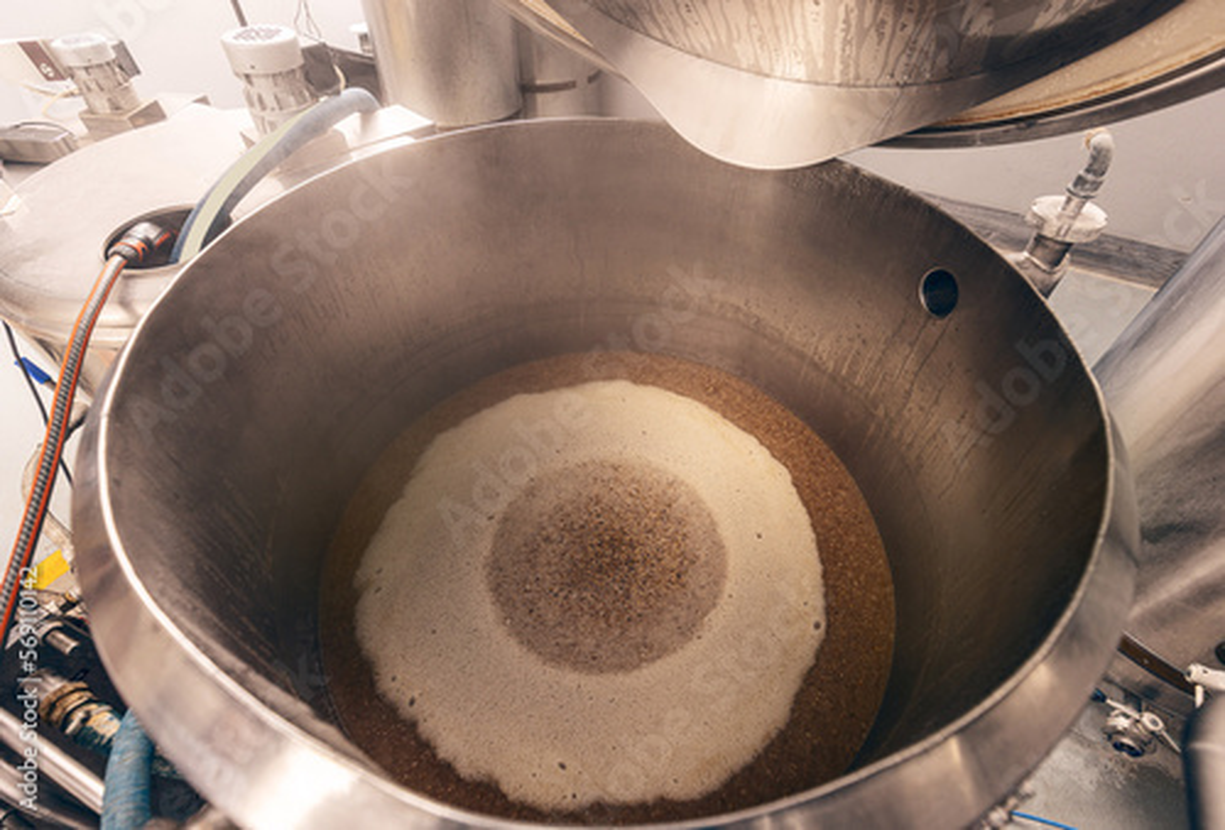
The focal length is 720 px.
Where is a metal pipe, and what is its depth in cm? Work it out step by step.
Position in the image: (1066, 219)
Opposite edges: (1032, 282), (1108, 133)
Size in the image = √((1108 - 1032)² + (282 - 133)²) = 167 px
True size ≈ 21.9 cm
Distance from the camera = focal length · true size / size in the image = 720 · 21.9 / 167 = 94.4 cm
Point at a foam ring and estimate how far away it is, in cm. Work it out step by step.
Position in the image: (552, 610)
Opposite edges: (361, 605), (821, 591)
Size in the image = √((821 - 361)² + (605 - 591)²) = 460 px
True size ≈ 67.2 cm
Distance from the camera = focal length · true size / size in the image = 720 · 67.2 / 460 = 105.2 cm
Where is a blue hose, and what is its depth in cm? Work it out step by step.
Position in the image: (260, 167)
Opposite edges: (170, 255), (361, 89)
Size in the image = √((361 - 170)² + (255 - 89)²) = 253 px
True size ≈ 32.1 cm
Distance from the camera = focal length · true size / size in the image = 720 · 32.1 / 253 = 91.4 cm
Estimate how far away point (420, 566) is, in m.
1.083
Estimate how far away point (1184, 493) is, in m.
0.808
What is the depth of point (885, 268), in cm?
104.3
